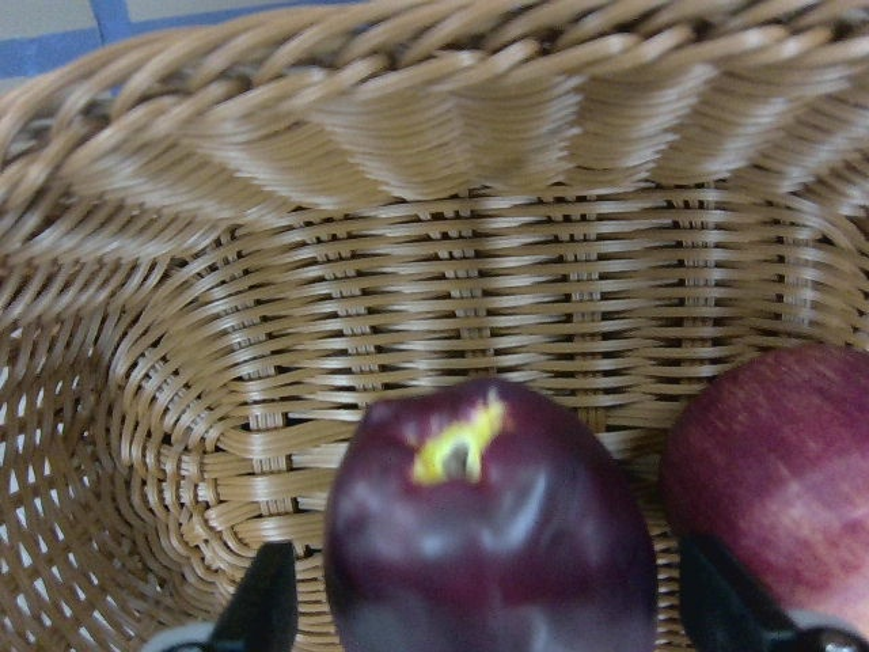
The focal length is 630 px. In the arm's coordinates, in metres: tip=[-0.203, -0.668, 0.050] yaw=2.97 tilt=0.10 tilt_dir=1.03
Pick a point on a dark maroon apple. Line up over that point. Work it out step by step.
Dark maroon apple: pixel (489, 544)
Where the gripper would land: (483, 553)
Gap right in the picture ≈ 0.000 m
Gap up in the picture ≈ 0.016 m
Picture right, in the arm's axes = (cos(yaw), sin(yaw)) = (cos(2.97), sin(2.97)) = (-0.985, 0.171)
Picture up, in the arm's axes = (-sin(yaw), cos(yaw)) = (-0.171, -0.985)
Move = gap right × picture right + gap up × picture up = 0.000 × (-0.985, 0.171) + 0.016 × (-0.171, -0.985) = (-0.003, -0.016) m
Target = tip + move = (-0.203, -0.668) + (-0.003, -0.016) = (-0.206, -0.684) m
Distance to move = √((-0.003)² + (-0.016)²) = 0.016 m
Lined up to begin with (within 0.02 m)? 0.016 < 0.02, so yes
